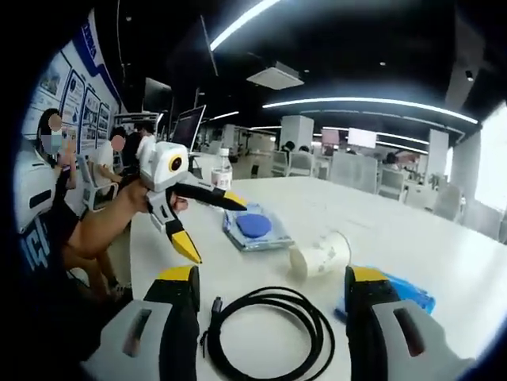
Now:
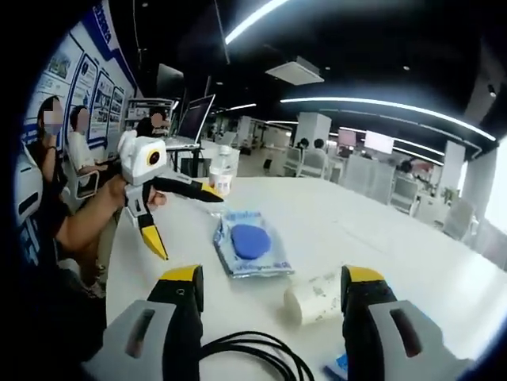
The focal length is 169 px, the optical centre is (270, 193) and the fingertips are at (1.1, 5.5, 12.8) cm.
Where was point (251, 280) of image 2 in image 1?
[259, 253]
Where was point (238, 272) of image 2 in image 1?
[249, 244]
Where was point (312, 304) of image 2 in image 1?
[313, 256]
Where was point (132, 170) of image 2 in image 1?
[153, 176]
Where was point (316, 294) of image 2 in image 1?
[315, 248]
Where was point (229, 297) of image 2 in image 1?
[242, 266]
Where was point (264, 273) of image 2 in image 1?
[270, 244]
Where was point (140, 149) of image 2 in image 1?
[162, 155]
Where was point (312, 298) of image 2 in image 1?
[312, 250]
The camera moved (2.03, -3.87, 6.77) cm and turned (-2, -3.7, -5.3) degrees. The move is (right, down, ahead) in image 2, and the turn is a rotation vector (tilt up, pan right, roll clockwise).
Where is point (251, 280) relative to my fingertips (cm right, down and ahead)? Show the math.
Same point in image 1: (259, 253)
Lens distortion: too large to triangulate
Depth by eye ≈ 24.3 cm
Right of the camera ≈ -3.1 cm
Down from the camera ≈ 13.9 cm
From the fingertips = (right, down, depth) - fingertips = (-3.1, 13.9, 24.3) - (1.1, 5.5, 12.8) = (-4.2, 8.4, 11.5) cm
Would the fingertips close on that exact spot? no
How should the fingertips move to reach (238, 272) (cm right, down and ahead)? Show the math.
Same point in image 1: (249, 244)
Lens distortion: too large to triangulate
Depth by eye ≈ 22.5 cm
Right of the camera ≈ -4.8 cm
Down from the camera ≈ 11.6 cm
From the fingertips = (right, down, depth) - fingertips = (-4.8, 11.6, 22.5) - (1.1, 5.5, 12.8) = (-5.9, 6.1, 9.7) cm
Would the fingertips close on that exact spot? no
